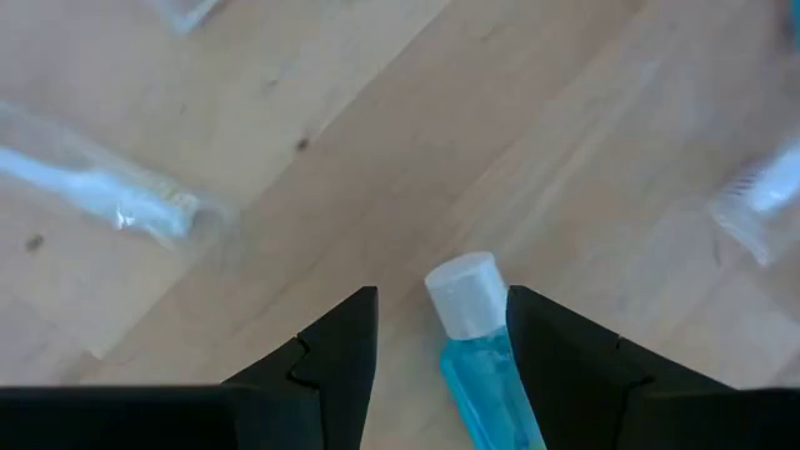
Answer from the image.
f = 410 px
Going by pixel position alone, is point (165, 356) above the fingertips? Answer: no
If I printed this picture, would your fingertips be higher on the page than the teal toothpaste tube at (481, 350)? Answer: yes
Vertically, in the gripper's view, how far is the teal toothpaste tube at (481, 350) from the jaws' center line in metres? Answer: down by 0.021 m
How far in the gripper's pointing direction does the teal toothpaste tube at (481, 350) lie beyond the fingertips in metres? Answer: 0.007 m
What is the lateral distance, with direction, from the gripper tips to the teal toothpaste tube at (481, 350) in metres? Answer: right by 0.014 m
